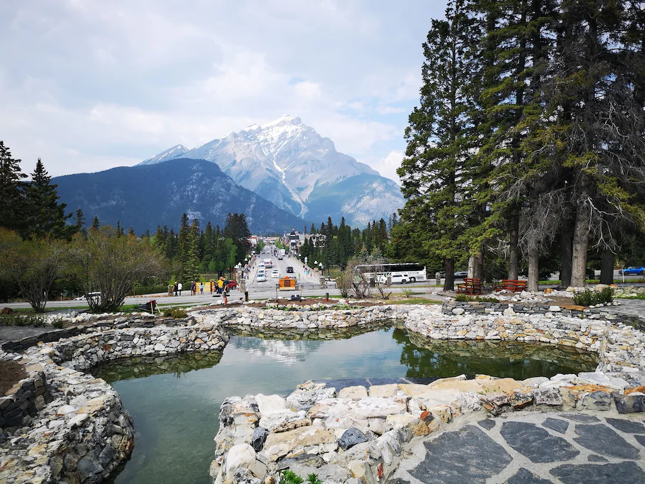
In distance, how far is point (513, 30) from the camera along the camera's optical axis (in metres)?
18.7

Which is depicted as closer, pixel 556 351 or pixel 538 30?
pixel 556 351

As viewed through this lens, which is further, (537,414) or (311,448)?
(537,414)

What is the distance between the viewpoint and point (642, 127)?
16250mm

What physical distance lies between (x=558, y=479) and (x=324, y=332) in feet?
46.0

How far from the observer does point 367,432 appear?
4434mm

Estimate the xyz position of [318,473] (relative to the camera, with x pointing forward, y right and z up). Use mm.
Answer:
(3645, -36, -2343)

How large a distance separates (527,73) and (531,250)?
9.12m

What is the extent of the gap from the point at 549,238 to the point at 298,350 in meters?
15.3

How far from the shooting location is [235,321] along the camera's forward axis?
19.1 metres

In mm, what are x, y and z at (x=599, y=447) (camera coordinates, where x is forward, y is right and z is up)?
(4156, 3192, -2367)

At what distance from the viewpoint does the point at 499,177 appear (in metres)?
18.9

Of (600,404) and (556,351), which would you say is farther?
(556,351)

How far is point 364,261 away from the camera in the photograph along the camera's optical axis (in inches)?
1497

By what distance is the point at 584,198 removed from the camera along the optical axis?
55.7 ft

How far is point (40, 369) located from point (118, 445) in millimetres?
3305

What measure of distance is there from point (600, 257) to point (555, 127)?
13.8 meters

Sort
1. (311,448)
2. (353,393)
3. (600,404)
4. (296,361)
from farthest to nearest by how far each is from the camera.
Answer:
(296,361) → (353,393) → (600,404) → (311,448)

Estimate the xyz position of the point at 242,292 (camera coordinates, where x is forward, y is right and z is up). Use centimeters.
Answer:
(3325, -734, -467)

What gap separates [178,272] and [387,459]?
6036 cm

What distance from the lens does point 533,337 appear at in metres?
13.8

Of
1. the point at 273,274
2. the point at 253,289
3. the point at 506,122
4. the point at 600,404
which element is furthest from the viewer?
the point at 273,274

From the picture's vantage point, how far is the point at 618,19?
16500 mm
